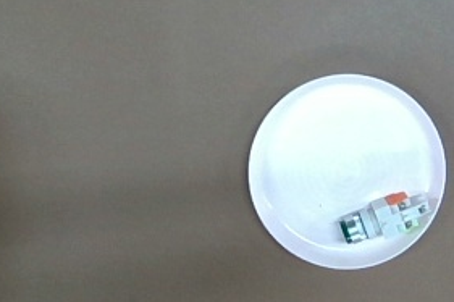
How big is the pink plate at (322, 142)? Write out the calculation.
True size ≈ 18.7 cm
Opposite edges: (248, 171), (446, 171)
Size in the image = 446 − 248 = 198 px
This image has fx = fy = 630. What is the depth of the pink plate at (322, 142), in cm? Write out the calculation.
Depth = focal length × true size / size in the image = 630 × 18.7 / 198 = 59.5 cm
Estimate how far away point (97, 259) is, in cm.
61.9
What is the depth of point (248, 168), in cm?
60.4
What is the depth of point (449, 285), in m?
0.613
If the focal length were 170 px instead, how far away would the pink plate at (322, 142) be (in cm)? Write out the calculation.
Depth = focal length × true size / size in the image = 170 × 18.7 / 198 = 16.1 cm
